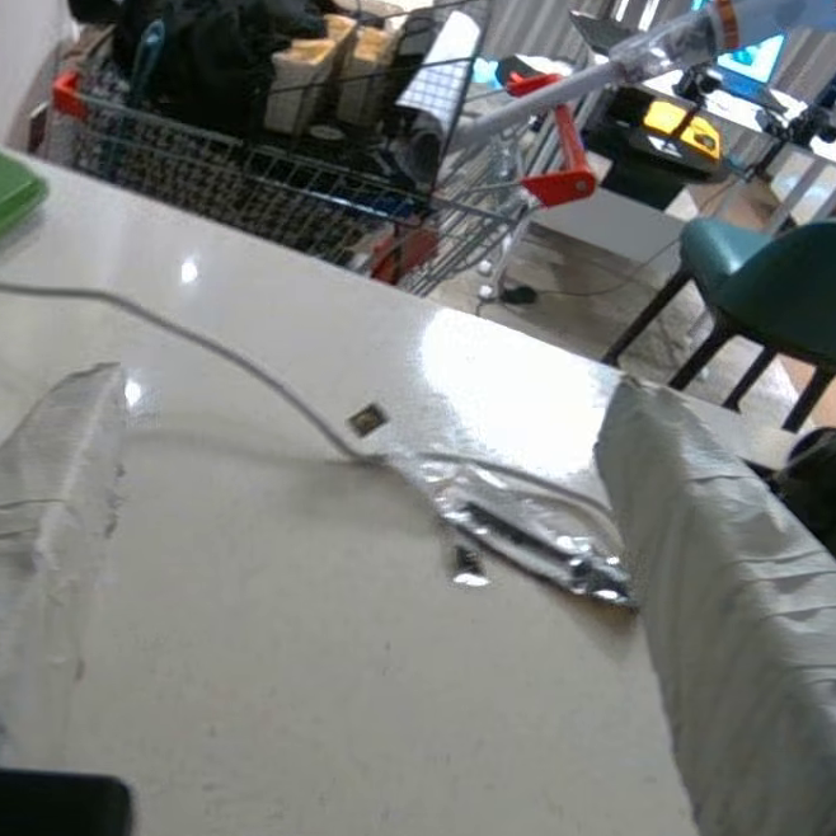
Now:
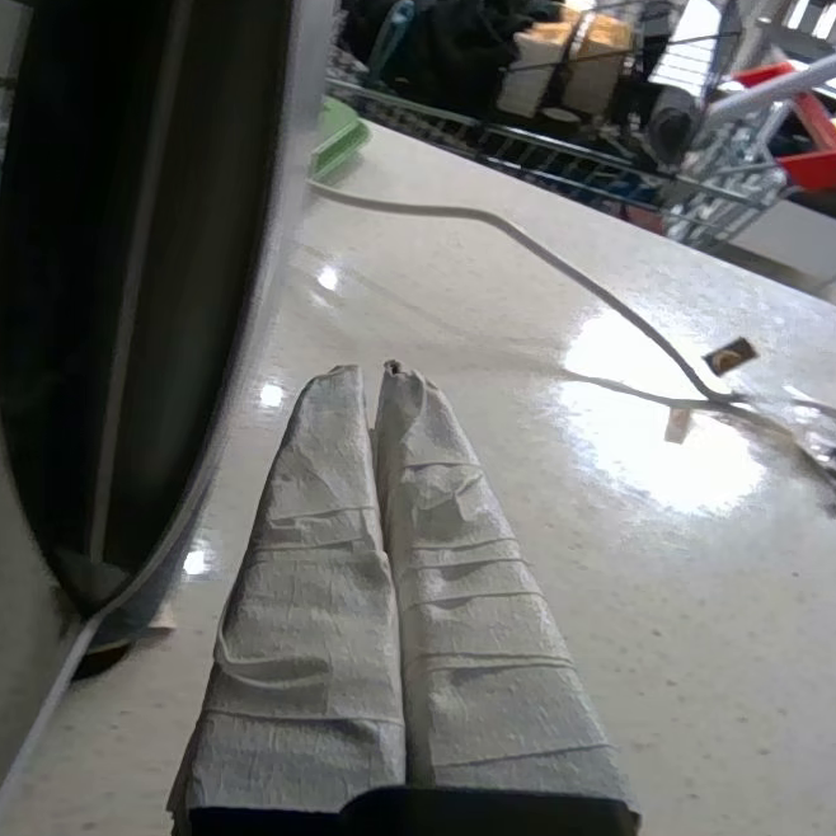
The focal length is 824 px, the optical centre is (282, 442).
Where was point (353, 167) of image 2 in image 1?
[31, 227]
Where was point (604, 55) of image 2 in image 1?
[360, 74]
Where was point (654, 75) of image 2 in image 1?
[401, 99]
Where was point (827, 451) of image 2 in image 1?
[461, 507]
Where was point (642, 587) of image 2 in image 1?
[210, 683]
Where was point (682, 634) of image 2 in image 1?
[238, 730]
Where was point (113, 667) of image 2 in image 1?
out of view
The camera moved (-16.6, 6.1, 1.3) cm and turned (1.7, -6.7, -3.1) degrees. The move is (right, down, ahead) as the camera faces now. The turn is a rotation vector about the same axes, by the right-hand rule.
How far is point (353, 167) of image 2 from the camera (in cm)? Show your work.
Same point in image 1: (31, 227)
Lens distortion: small
Corrected for the turn = (31, 227) rotated by (-1.7, 6.7, 3.1) degrees = (145, 248)
Disparity in x = 145 − 353 = -208 px
Pixels from centre = 145 − 282 = -137 px
Depth = (focal length × move right − pixels from centre × move ahead) ÷ disparity = (824 × (-16.6) − (-137) × 1.3) ÷ (-208) = (-13678.4 − (-178.1)) ÷ (-208) = -13500.3 ÷ (-208) = 64.9 cm
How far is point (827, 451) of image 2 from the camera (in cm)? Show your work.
Same point in image 1: (461, 507)
Lens distortion: too large to triangulate
Estimated depth ≈ 51.3 cm
